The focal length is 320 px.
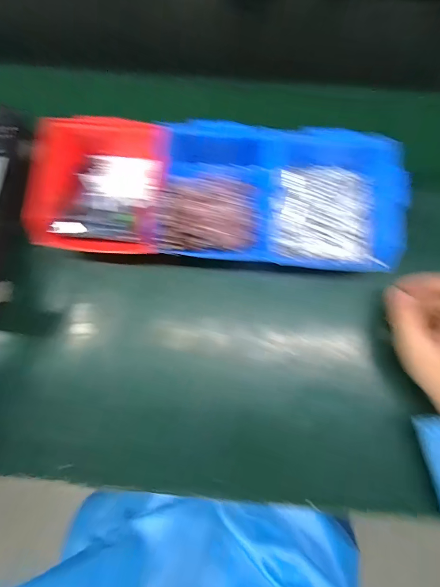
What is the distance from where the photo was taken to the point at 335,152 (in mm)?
347

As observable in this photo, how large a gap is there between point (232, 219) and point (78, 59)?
964mm

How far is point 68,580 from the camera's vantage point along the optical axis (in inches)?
11.11

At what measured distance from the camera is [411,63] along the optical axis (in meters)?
0.87

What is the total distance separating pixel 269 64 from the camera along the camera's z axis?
1010 millimetres

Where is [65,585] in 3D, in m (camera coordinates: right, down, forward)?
(-0.133, 0.250, 0.278)

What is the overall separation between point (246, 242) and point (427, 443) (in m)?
0.27

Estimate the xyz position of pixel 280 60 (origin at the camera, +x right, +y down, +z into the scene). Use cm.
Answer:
(18.7, -71.6, 99.7)

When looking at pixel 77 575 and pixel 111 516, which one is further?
pixel 111 516

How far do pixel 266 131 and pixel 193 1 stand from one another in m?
0.84

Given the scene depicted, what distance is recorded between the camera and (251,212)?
37.0cm

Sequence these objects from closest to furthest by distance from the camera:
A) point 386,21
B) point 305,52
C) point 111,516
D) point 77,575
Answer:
point 77,575
point 111,516
point 386,21
point 305,52

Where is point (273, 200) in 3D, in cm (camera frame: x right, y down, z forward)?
(6.1, -10.7, 37.4)

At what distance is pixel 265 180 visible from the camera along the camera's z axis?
1.223 ft

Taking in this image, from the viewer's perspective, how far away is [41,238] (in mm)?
339

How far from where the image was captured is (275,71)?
1.02 meters

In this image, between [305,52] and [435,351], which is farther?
[305,52]

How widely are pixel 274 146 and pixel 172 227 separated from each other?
144mm

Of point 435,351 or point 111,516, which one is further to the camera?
point 111,516

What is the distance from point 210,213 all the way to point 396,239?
193 mm

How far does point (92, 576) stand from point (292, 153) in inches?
18.08

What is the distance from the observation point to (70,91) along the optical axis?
0.56 meters

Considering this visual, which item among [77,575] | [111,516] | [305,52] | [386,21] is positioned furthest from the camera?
[305,52]
